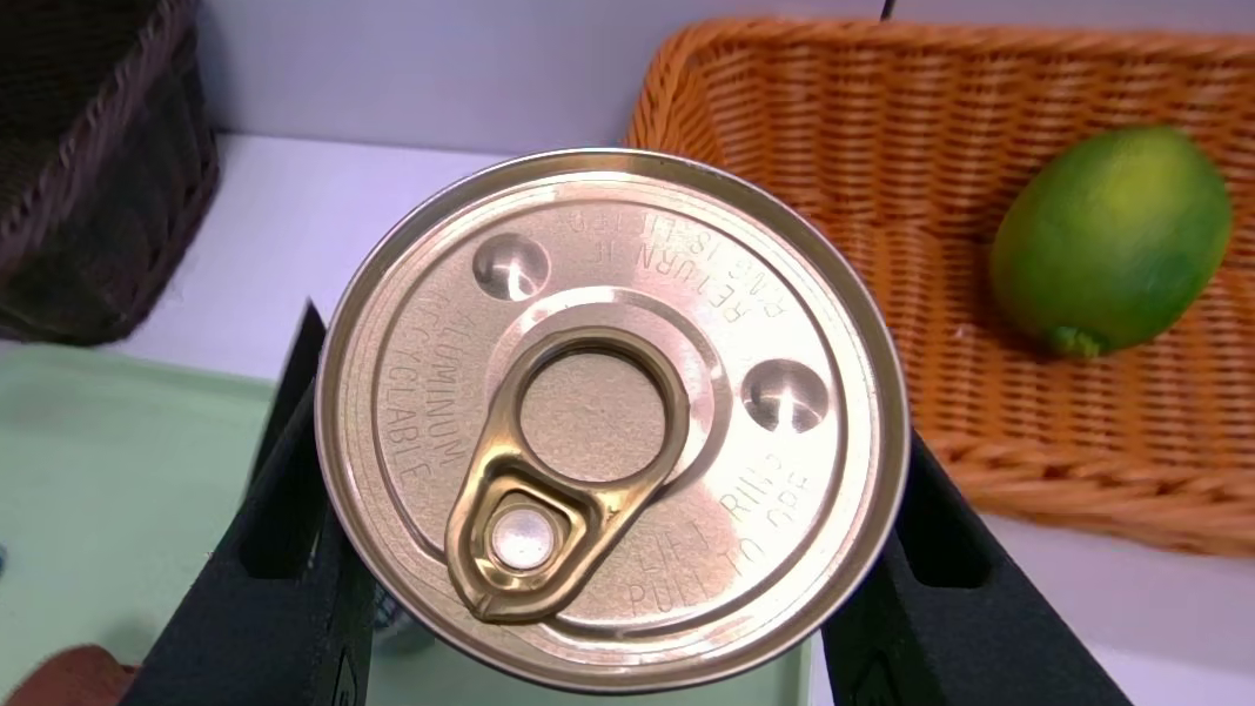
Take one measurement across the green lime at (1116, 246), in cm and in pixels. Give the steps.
True size ≈ 6.6 cm
Edge pixels: (1041, 171), (1183, 313)
Apparent size = √((1183 - 1041)² + (313 - 171)²) = 201 px
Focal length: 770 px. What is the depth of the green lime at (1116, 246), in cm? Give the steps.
Distance = focal length · true size / apparent size = 770 · 6.6 / 201 = 25.3 cm
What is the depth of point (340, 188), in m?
0.419
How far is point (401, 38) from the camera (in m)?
0.369
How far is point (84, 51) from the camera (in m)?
0.396
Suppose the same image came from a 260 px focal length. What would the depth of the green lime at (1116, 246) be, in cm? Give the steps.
Distance = focal length · true size / apparent size = 260 · 6.6 / 201 = 8.5 cm
